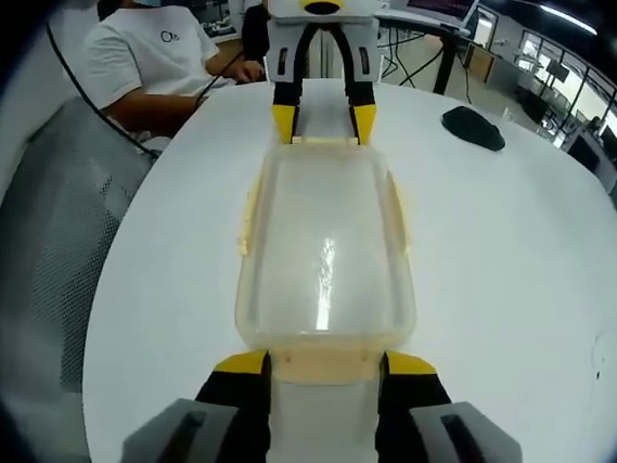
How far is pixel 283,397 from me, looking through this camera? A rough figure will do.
Close to 11 centimeters.
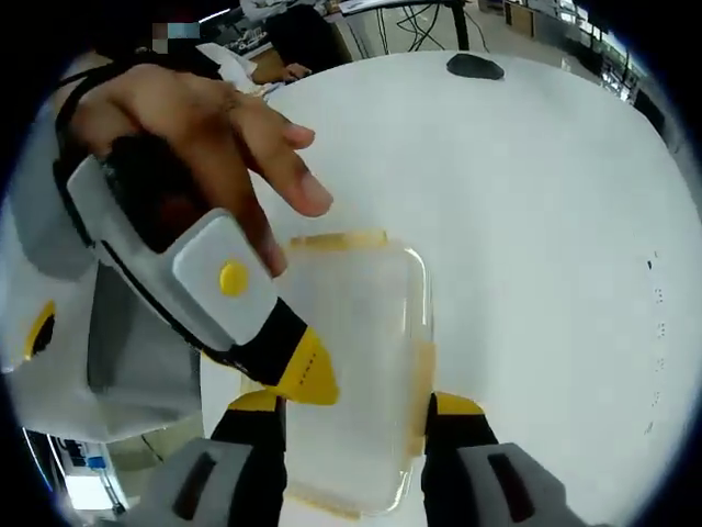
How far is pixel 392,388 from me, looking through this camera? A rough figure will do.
Close to 17 centimeters.
